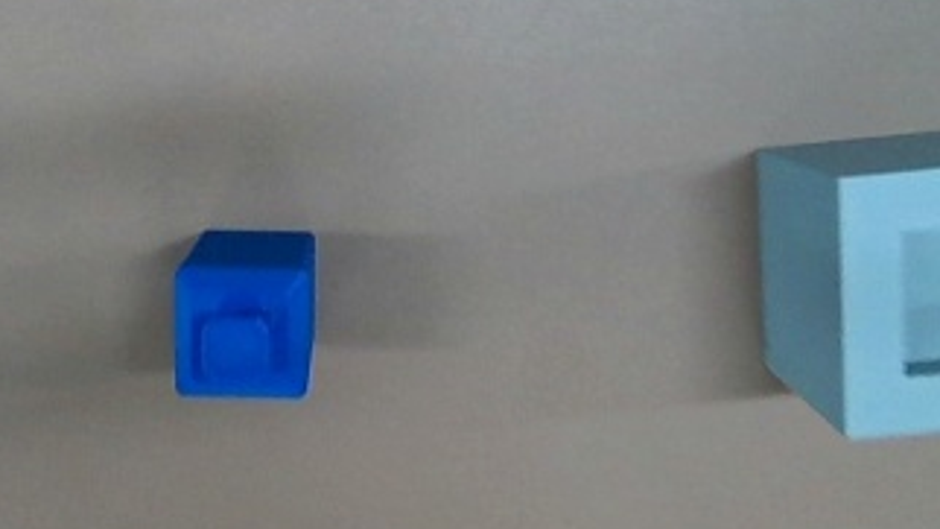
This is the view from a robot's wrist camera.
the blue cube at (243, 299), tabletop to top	8.1 centimeters.
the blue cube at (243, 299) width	4.7 centimeters.
